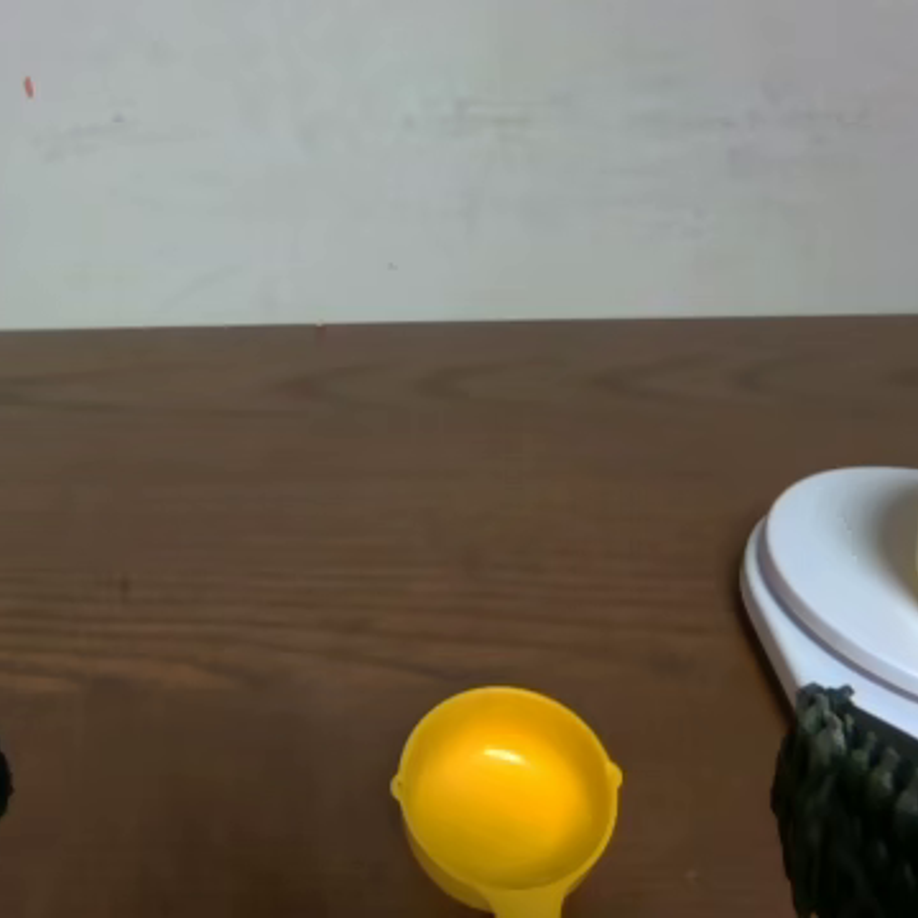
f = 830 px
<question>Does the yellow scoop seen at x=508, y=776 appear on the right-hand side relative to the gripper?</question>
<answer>Yes</answer>
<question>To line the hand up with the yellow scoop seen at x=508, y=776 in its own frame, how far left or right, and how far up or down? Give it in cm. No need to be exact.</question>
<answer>4 right and 14 down</answer>
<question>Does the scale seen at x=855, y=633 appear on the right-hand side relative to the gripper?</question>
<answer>Yes</answer>
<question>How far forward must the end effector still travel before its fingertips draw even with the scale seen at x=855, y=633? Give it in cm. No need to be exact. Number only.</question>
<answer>16</answer>
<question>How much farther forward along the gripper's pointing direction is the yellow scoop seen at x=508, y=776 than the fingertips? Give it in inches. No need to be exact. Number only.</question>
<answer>5</answer>
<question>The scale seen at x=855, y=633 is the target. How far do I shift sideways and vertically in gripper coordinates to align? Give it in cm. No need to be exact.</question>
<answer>16 right and 11 down</answer>
